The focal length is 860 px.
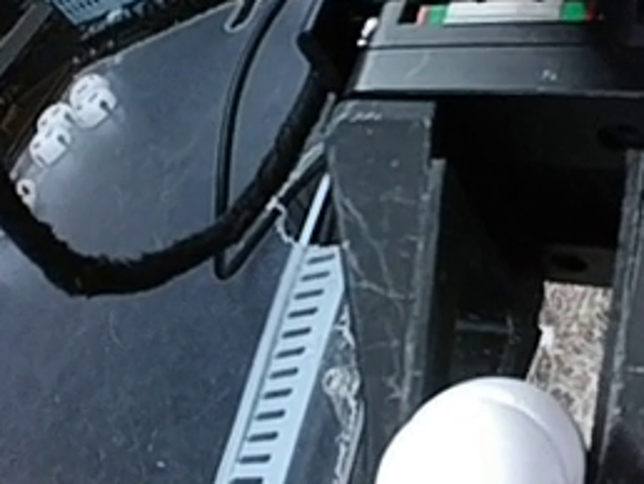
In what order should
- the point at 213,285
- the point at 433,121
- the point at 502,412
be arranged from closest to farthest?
the point at 502,412
the point at 433,121
the point at 213,285

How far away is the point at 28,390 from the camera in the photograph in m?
0.49

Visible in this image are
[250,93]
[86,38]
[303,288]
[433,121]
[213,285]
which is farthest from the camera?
[86,38]

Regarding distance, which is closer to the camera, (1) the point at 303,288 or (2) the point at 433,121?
(2) the point at 433,121

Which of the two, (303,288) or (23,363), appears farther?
(23,363)

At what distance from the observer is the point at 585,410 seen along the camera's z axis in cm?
28.3

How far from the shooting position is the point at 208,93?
62.6cm

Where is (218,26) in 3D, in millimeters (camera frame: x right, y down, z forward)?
(-91, -183, 713)

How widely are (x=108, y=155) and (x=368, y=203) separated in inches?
22.09

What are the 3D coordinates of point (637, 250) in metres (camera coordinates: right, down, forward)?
(0.040, 0.001, 0.104)

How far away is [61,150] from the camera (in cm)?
72.3

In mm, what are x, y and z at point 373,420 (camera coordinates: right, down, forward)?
(7, 26, 122)

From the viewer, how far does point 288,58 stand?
595 millimetres

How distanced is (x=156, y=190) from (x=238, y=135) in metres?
0.07

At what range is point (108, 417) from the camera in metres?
0.43

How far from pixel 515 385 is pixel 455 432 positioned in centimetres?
1.1

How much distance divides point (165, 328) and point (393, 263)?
34.6 cm

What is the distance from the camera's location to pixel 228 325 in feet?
1.40

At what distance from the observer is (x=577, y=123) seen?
11.9 centimetres

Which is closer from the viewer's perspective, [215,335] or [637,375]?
[637,375]

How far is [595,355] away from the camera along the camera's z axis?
0.30 meters

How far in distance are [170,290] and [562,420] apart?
394mm

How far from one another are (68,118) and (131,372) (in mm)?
371
